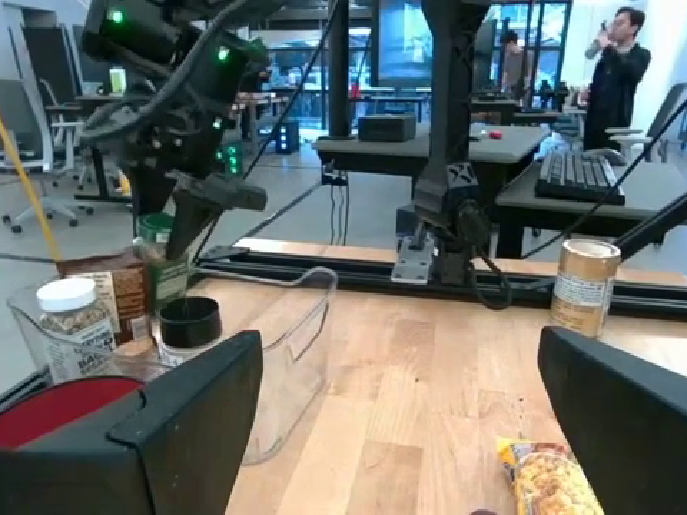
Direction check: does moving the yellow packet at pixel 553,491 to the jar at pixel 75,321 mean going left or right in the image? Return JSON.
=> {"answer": "left"}
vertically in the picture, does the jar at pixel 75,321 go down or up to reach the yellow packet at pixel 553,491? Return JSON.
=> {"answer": "down"}
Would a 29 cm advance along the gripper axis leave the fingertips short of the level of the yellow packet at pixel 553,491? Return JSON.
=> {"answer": false}
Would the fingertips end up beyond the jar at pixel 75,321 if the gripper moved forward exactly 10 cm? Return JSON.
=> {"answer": false}
